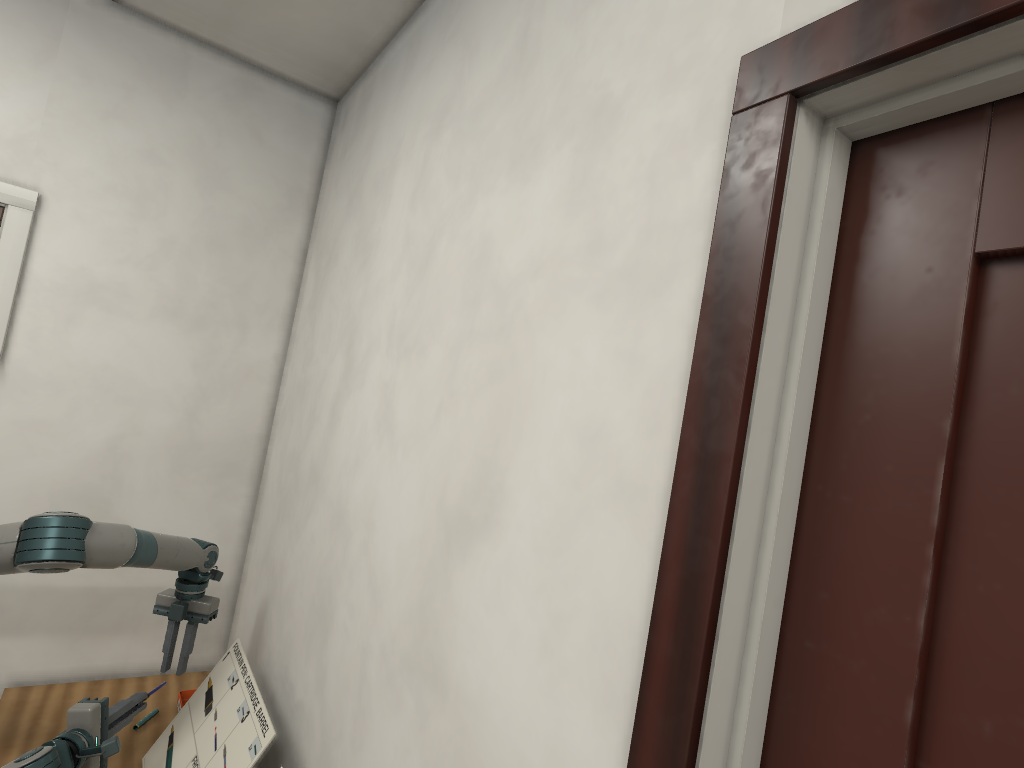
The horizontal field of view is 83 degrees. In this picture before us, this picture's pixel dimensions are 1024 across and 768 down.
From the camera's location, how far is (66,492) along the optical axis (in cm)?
153.3

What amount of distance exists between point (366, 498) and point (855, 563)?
833 mm

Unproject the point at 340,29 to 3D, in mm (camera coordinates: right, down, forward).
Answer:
(-439, -908, 1484)

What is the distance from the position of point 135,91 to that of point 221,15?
0.318 meters

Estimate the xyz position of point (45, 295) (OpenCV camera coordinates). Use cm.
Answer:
(-119.9, -22.7, 149.0)

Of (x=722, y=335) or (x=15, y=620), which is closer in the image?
(x=722, y=335)

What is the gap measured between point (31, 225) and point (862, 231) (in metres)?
1.819

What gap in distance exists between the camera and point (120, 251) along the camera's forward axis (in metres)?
1.573

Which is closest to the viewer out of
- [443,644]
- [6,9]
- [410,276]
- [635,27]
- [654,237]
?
[654,237]

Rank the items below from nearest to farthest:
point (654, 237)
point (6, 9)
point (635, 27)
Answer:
point (654, 237) < point (635, 27) < point (6, 9)

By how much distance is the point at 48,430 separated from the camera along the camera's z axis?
1506mm

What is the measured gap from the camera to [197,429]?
1696mm

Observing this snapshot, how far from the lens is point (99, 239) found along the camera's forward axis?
154.6cm

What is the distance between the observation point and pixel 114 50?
1.544 metres

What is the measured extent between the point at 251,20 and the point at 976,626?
1.866 m

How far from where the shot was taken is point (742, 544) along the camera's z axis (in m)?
0.456

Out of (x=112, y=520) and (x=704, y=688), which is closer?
(x=704, y=688)

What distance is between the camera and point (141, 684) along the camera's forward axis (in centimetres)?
159.5

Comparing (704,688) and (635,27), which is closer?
(704,688)

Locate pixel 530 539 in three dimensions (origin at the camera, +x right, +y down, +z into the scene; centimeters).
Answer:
(2.1, 17.6, 65.6)

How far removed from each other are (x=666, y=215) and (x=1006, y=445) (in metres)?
0.330

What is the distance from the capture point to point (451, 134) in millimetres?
1055

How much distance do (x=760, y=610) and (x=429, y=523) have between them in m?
0.512
